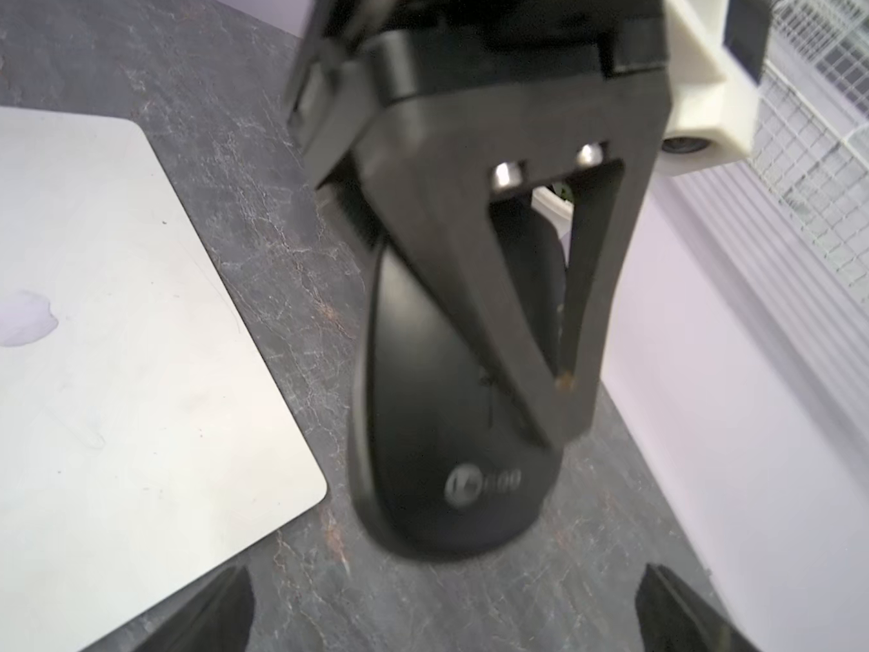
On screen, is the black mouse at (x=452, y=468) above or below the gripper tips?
Above.

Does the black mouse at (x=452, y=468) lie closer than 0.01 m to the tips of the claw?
No.

